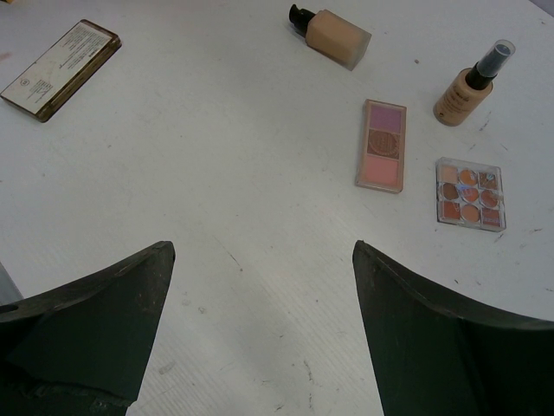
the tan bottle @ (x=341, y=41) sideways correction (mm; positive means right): 76
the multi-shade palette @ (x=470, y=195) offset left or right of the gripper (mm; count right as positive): 204
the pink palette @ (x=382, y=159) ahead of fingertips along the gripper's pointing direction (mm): 184
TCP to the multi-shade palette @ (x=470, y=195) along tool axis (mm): 152
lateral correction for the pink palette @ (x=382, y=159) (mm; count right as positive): 114
